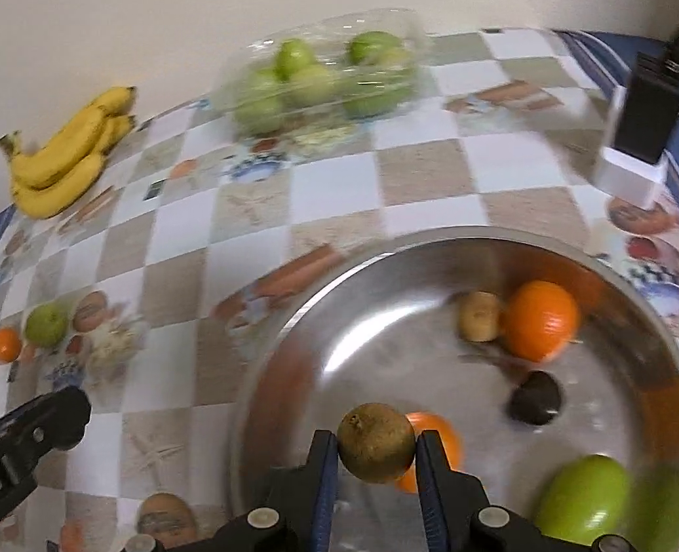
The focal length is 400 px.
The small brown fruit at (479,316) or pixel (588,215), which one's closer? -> The small brown fruit at (479,316).
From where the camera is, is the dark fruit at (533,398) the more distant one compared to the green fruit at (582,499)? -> Yes.
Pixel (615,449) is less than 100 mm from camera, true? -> No.
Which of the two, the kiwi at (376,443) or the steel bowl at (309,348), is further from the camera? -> The steel bowl.
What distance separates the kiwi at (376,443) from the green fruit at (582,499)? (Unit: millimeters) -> 100 mm.
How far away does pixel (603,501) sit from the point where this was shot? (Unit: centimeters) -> 12.1 cm.
